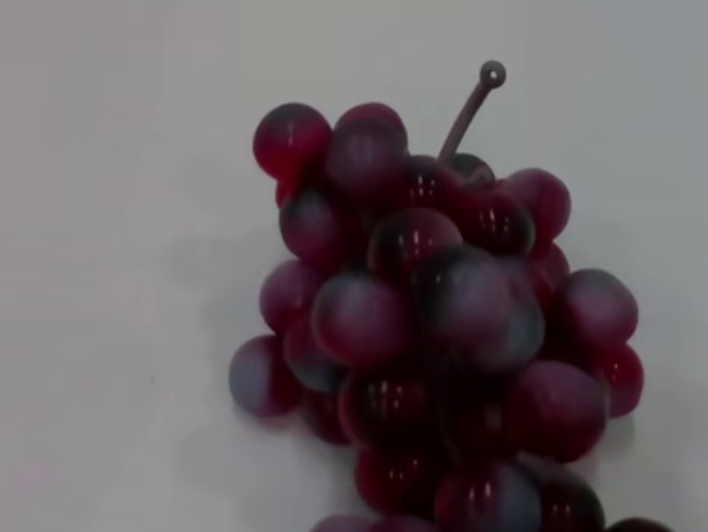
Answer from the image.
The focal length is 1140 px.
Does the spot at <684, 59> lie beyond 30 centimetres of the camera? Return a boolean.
True
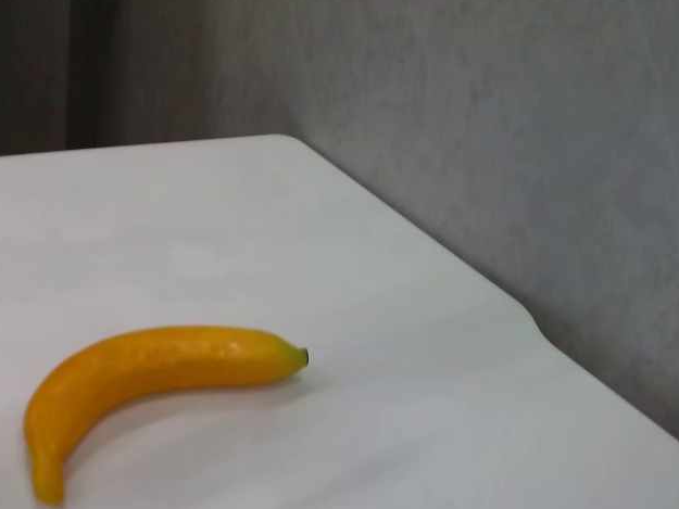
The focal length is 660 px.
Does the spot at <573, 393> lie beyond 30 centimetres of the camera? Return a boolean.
True
